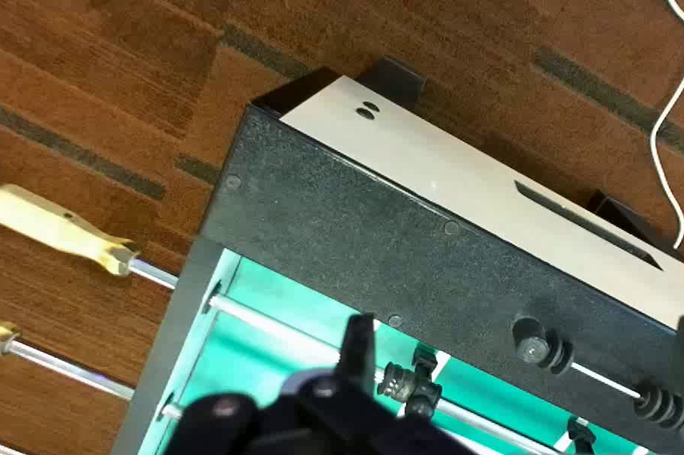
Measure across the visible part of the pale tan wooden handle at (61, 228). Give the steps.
True span ≈ 3.5 cm
Opposite edges: (52, 247), (70, 211)
Span in the image = √((70 − 52)² + (247 − 211)²) = 40 px
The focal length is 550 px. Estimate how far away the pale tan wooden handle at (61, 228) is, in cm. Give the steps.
Distance = focal length × true span / span in the image = 550 × 3.5 / 40 = 48.1 cm
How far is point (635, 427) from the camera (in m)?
0.54
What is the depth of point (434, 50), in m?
1.29
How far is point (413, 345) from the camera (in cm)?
65.1
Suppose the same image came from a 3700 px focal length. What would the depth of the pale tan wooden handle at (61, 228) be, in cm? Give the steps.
Distance = focal length × true span / span in the image = 3700 × 3.5 / 40 = 323.8 cm
